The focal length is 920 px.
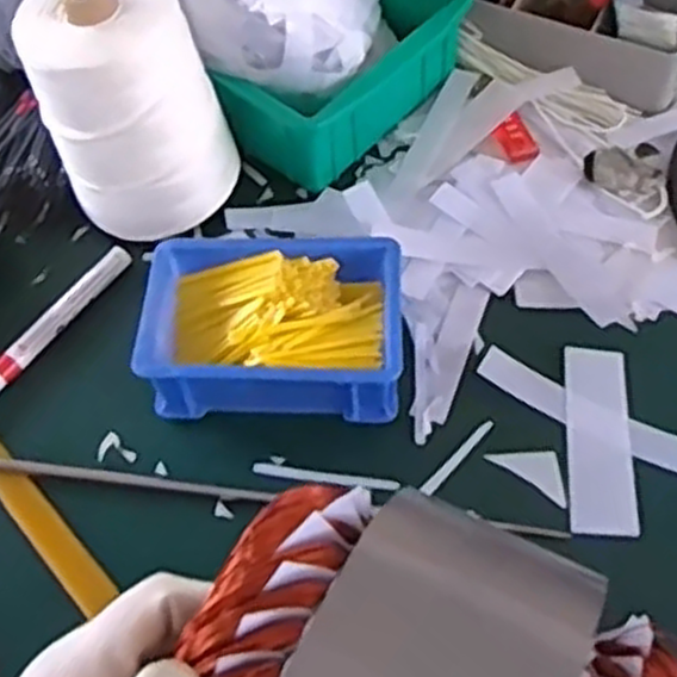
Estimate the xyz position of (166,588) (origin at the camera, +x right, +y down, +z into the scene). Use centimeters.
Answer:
(-5.9, 8.4, 31.9)

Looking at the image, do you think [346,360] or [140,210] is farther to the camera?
[140,210]

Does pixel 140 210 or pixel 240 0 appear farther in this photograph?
pixel 140 210

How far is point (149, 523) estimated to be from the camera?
0.521 m

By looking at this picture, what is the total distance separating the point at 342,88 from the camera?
0.608 m

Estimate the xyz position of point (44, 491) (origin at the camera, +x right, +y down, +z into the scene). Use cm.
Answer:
(-16.7, 8.6, 52.3)

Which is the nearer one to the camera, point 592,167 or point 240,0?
point 240,0

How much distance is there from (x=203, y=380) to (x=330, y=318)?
0.267 ft

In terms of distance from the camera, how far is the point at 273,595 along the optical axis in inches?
11.89

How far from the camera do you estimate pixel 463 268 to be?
1.946ft

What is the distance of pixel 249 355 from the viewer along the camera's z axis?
0.514 meters

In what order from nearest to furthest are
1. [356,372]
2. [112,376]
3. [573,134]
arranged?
[356,372] → [112,376] → [573,134]

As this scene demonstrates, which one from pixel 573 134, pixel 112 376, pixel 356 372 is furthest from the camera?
pixel 573 134

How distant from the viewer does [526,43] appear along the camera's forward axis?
0.672 meters

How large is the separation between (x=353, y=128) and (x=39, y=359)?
257 mm

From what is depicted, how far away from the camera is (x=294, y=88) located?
0.595 m

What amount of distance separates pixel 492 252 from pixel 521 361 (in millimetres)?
82

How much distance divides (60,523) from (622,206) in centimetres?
40.2

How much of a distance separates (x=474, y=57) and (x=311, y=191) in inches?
6.48

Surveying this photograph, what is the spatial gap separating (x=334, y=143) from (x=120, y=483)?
0.260 metres

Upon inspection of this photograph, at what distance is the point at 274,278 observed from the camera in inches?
21.27

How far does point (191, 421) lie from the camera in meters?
0.550

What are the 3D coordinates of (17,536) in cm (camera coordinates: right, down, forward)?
(-17.9, 10.9, 51.2)
